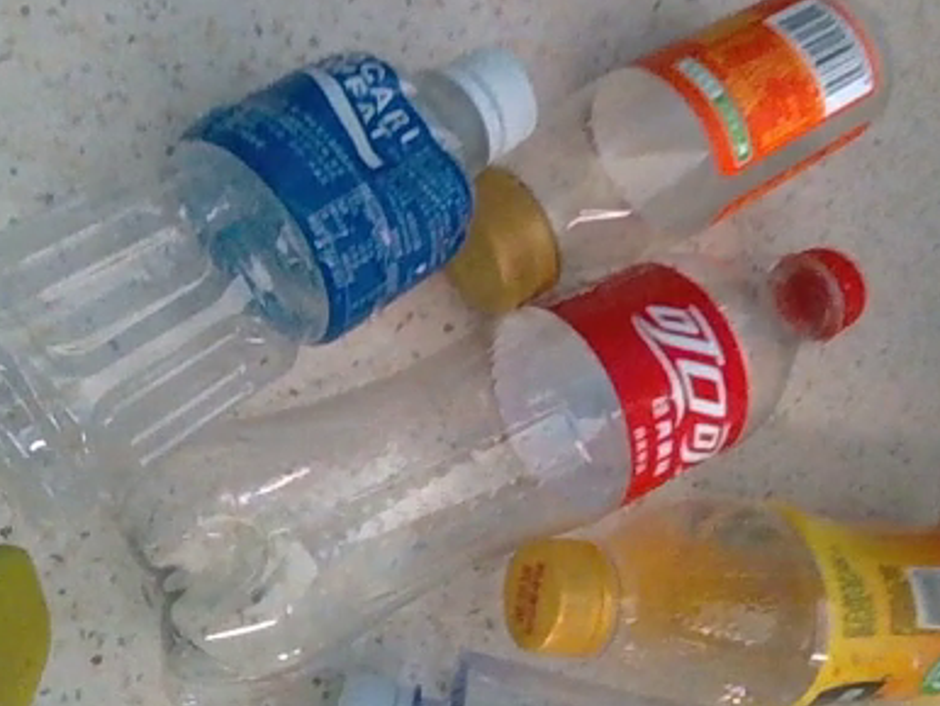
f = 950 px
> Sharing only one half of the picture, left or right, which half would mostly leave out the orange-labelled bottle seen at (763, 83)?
left
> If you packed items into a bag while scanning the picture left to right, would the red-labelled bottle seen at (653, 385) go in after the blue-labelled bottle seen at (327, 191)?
yes
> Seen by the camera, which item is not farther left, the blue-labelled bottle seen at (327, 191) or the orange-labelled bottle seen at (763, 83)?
the orange-labelled bottle
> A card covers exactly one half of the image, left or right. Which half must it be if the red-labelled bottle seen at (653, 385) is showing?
left
